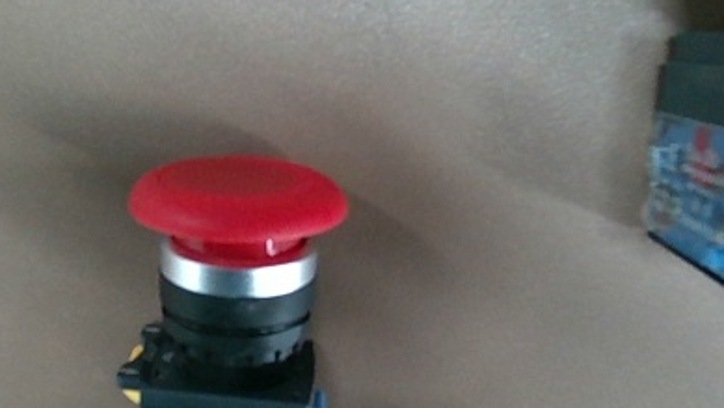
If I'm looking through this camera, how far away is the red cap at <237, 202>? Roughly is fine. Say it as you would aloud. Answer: twelve centimetres
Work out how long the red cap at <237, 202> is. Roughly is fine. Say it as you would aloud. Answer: four centimetres
